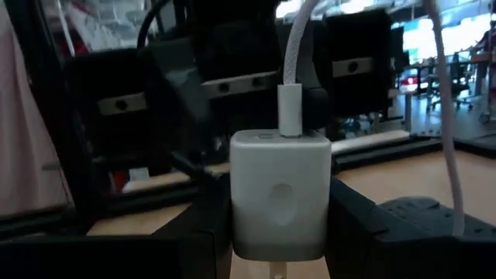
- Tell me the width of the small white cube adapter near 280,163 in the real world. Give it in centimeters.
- 3.1 centimeters.
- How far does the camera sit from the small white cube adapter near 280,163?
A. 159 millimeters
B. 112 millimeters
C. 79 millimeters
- C
